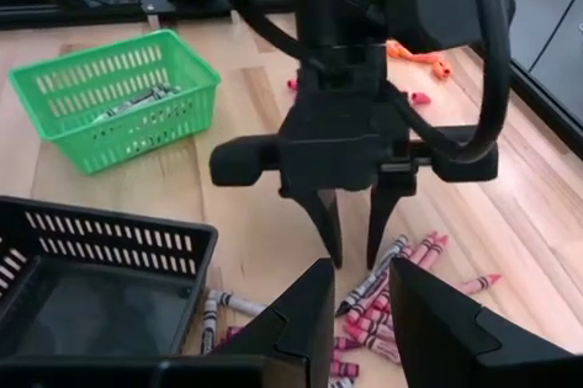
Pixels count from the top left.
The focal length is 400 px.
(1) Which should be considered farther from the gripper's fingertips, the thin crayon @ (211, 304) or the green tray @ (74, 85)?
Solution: The green tray
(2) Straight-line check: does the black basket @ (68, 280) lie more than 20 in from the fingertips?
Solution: No
